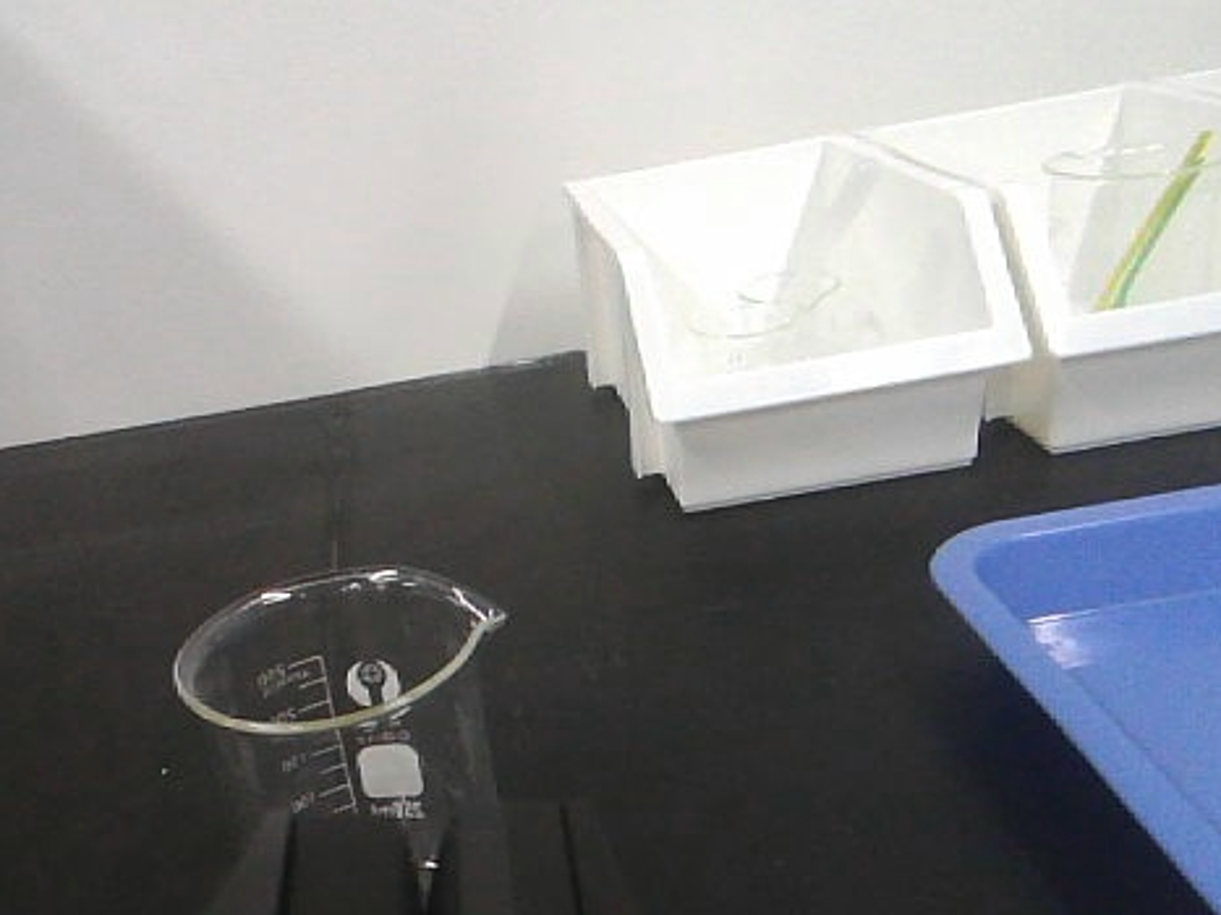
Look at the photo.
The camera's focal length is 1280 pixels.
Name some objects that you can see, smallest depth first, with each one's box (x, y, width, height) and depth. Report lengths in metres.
1. clear glass beaker: [175, 567, 330, 304], 0.364 m
2. green stirring stick: [1093, 131, 120, 180], 0.592 m
3. white plastic bin: [567, 136, 463, 374], 0.674 m
4. clear glass beaker: [688, 269, 151, 102], 0.720 m

